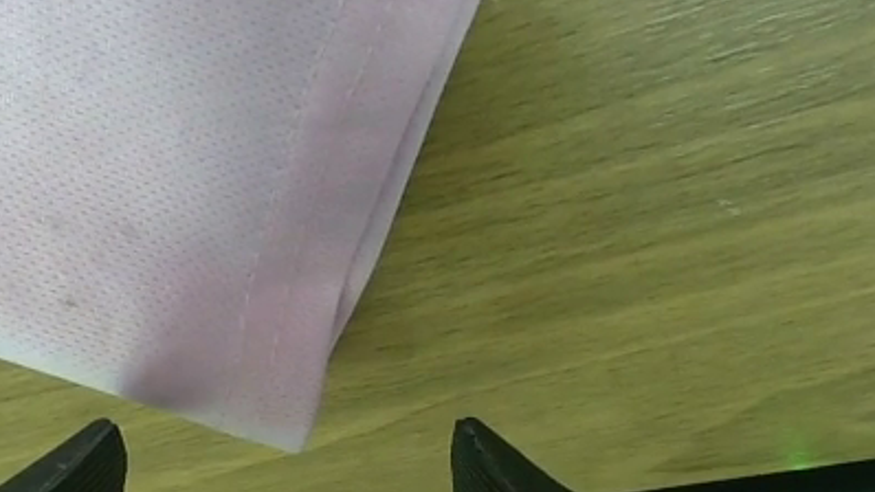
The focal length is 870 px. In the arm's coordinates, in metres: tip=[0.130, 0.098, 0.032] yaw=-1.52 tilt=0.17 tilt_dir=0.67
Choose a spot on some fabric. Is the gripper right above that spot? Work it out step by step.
Fabric: at (56, 84)
Going straight down, the gripper lands at: (294, 371)
Offset right in the picture ≈ -0.035 m
Offset up in the picture ≈ 0.054 m
Picture right, in the arm's axes = (cos(yaw), sin(yaw)) = (cos(-1.52), sin(-1.52)) = (0.051, -0.999)
Picture up, in the arm's axes = (-sin(yaw), cos(yaw)) = (0.999, 0.051)
Move = offset right × picture right + offset up × picture up = -0.035 × (0.051, -0.999) + 0.054 × (0.999, 0.051) = (0.052, 0.038) m
Goal = tip + move = (0.130, 0.098) + (0.052, 0.038) = (0.182, 0.136) m
Distance to move = √(0.052² + 0.038²) = 0.064 m
Lined up (within 0.02 m)? 0.064 ≥ 0.02, so no
